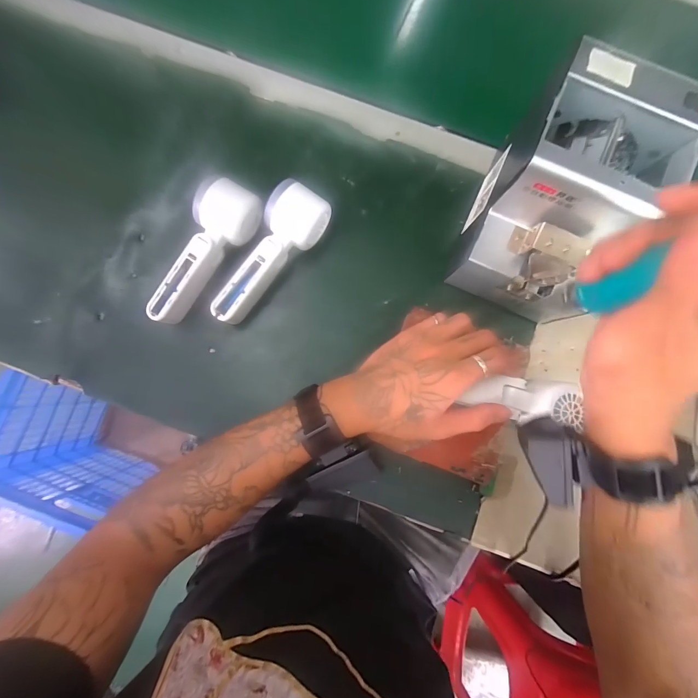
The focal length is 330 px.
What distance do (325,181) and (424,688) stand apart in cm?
56.0

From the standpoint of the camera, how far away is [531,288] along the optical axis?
318 millimetres

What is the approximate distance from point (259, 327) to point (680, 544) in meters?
0.387

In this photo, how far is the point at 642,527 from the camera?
22.7 cm

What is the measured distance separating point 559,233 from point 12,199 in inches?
27.12

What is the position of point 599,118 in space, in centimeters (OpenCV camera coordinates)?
(21.1, -19.7, 28.1)

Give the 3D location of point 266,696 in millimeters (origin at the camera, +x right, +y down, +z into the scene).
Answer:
(-54, 224, 220)

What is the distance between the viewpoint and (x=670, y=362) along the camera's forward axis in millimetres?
179

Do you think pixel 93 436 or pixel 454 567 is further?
pixel 93 436

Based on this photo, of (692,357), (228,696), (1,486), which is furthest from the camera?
(1,486)

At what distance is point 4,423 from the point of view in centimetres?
63.5

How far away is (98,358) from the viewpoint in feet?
1.218

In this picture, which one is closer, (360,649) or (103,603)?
(103,603)

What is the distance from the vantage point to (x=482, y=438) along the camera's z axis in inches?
13.12

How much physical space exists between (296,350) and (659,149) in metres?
0.383

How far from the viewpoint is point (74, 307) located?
35.8 cm

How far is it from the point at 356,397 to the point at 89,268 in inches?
13.29

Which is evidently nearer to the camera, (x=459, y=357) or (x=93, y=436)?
(x=459, y=357)

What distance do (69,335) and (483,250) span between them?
451 millimetres

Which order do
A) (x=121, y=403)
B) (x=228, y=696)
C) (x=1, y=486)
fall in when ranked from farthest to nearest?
(x=1, y=486), (x=121, y=403), (x=228, y=696)

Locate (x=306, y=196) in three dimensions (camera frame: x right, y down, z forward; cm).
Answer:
(-4.4, -15.9, 33.7)

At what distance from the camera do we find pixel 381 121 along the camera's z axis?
1.315 ft

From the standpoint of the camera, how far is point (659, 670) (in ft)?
0.760
